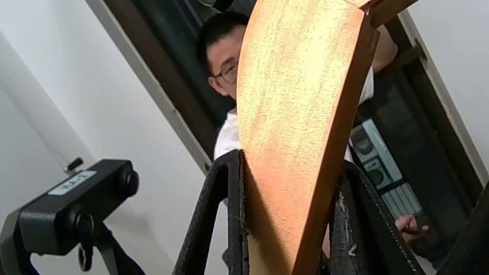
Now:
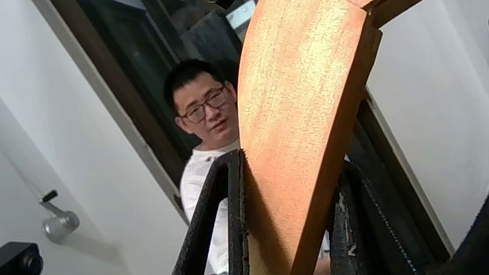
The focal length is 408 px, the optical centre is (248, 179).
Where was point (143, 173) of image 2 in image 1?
[173, 141]
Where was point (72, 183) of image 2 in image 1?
[97, 151]
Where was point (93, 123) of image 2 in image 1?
[119, 87]
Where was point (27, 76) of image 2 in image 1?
[49, 36]
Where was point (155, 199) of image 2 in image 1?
[186, 168]
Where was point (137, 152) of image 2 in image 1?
[166, 119]
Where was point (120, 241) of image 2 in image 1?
[149, 213]
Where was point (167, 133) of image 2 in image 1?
[198, 97]
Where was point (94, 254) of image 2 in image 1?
[123, 226]
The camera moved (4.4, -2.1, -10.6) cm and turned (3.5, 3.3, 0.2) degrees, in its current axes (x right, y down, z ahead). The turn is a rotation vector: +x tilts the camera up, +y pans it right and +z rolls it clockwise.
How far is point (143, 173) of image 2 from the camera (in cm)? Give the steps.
Match in image 1: (173, 141)
Lens distortion: small
With the camera's turn undone = (173, 141) rotated by (-3.5, -3.3, -0.2) degrees = (149, 166)
Parallax in y = 166 - 173 = -7 px, too small to triangulate
Depth ≈ 145.4 cm
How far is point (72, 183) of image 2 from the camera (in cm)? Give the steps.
Match in image 1: (97, 151)
Lens distortion: small
With the camera's turn undone = (97, 151) rotated by (-3.5, -3.3, -0.2) degrees = (70, 176)
Parallax in y = 176 - 183 = -7 px, too small to triangulate
Depth ≈ 146.4 cm
